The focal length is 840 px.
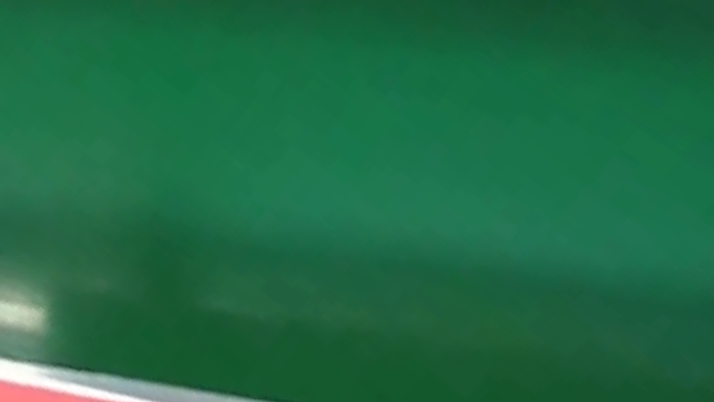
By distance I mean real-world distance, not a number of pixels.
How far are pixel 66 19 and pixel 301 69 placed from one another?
9.21 inches

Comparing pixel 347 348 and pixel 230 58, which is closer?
pixel 230 58

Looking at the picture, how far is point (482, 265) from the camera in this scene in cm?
87.7

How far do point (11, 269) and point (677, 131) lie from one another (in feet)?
2.040

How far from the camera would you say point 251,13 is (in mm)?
795

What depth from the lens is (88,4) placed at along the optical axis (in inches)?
28.21

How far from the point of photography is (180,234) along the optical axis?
0.845 metres

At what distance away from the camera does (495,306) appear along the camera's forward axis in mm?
865

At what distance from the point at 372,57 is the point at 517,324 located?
0.296 metres

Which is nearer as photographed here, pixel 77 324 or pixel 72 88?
pixel 72 88

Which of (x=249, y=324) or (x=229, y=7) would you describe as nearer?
(x=229, y=7)

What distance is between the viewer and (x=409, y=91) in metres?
0.860

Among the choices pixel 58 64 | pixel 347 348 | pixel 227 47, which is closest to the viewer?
pixel 58 64

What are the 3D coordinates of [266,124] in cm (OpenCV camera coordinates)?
(-9.1, -7.6, 84.7)

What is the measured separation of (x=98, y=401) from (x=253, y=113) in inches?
18.89

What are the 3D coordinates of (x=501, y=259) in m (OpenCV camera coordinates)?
(0.139, 0.060, 0.875)

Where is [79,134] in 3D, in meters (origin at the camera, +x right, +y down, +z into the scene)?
(-0.258, -0.064, 0.764)

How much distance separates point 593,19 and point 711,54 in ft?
0.330

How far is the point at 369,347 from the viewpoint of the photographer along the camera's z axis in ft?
2.942

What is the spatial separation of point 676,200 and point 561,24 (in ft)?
0.619

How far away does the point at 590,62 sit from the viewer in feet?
2.758

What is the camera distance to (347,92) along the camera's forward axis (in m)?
0.858

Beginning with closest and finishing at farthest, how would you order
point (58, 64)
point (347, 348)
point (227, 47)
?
point (58, 64)
point (227, 47)
point (347, 348)
